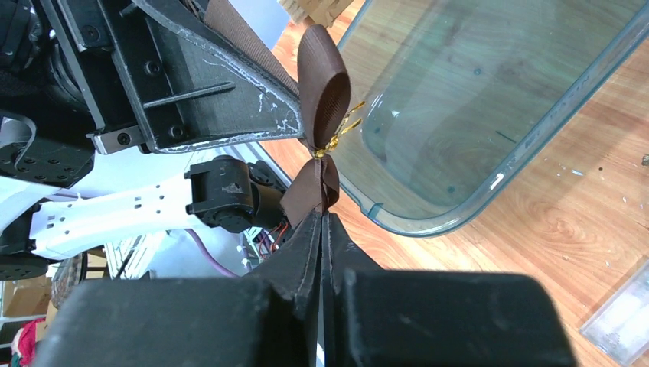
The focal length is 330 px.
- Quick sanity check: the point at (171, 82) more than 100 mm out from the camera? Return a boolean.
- true
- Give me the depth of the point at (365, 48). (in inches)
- approx. 18.8 in
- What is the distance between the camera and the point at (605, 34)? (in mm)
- approx. 296 mm
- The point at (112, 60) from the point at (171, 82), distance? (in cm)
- approx. 3.0 cm
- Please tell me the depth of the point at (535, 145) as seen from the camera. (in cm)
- approx. 24.1 cm
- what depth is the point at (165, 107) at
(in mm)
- approx. 152 mm
